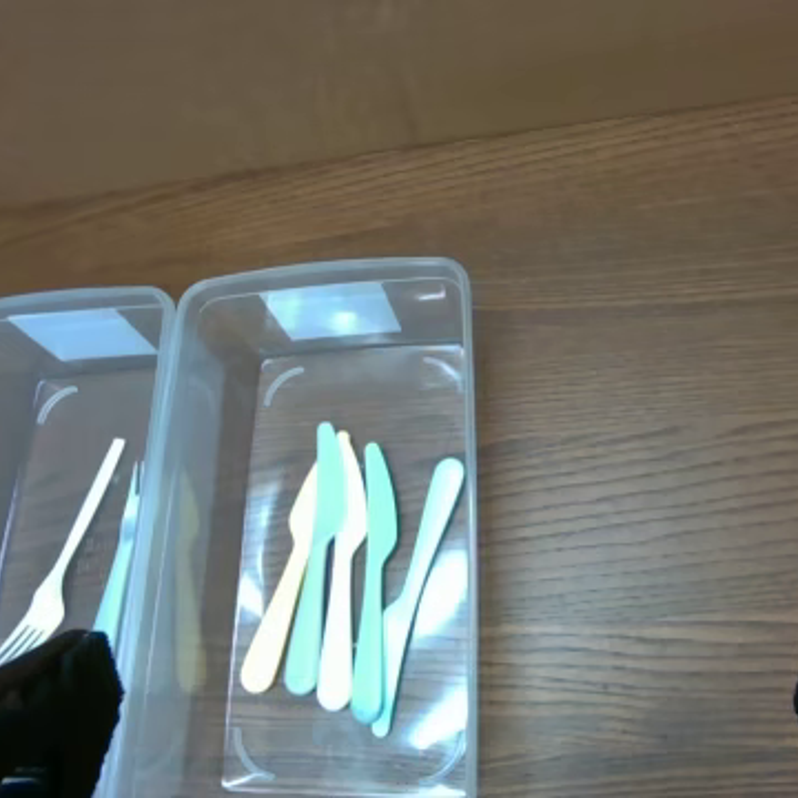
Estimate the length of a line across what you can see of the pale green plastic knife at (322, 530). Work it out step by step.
Actual size ≈ 16.7 cm
Edge pixels: (300, 695), (336, 436)
Apparent size = √((336 − 300)² + (695 − 436)²) = 261 px
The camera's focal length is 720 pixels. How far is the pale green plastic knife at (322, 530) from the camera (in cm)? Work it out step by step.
Depth = focal length × actual size ÷ apparent size = 720 × 16.7 ÷ 261 = 46.1 cm
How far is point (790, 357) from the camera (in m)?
0.48
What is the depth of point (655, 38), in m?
0.50
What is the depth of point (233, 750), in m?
0.44
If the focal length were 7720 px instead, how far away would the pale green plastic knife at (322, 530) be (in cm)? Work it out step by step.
Depth = focal length × actual size ÷ apparent size = 7720 × 16.7 ÷ 261 = 494.0 cm
